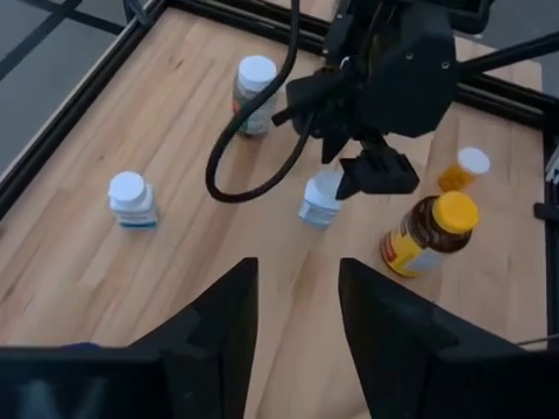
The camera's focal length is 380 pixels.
### If I want a cropped picture showing the white cap seen at (472, 157) without the white bottle seen at (131, 191), should I cut from the right or left side?
Options: right | left
left

### In the camera's image, would moving the white cap seen at (472, 157) straight to the left head it toward the white bottle seen at (131, 191)?
Options: no | yes
yes

